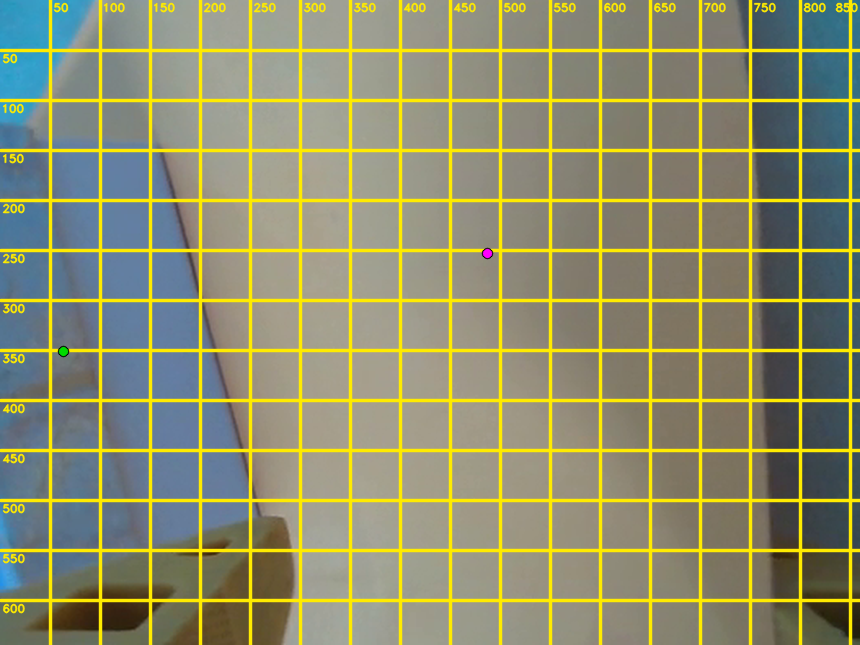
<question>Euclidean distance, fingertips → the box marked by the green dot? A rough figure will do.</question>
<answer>15 cm.</answer>
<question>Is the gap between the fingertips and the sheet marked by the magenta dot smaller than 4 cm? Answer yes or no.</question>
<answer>No.</answer>
